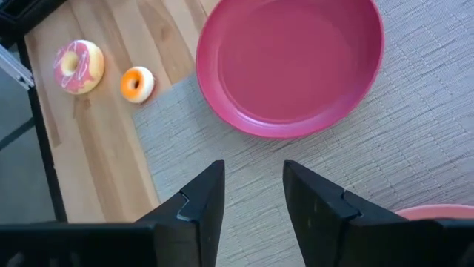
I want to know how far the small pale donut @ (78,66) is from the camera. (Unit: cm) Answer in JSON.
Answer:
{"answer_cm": 34.9}
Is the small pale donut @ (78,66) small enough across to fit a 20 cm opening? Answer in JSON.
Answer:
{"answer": true}
